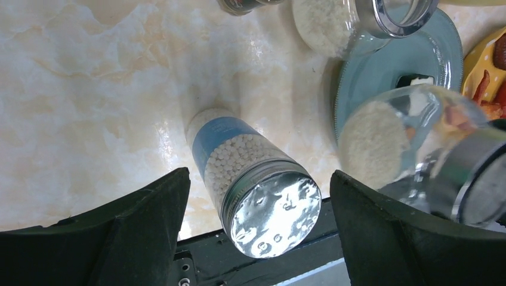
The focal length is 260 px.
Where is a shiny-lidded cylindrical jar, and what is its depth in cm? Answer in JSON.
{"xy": [262, 187], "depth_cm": 13.1}
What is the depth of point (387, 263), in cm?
8.3
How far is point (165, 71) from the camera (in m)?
0.232
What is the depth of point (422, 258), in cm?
6.5
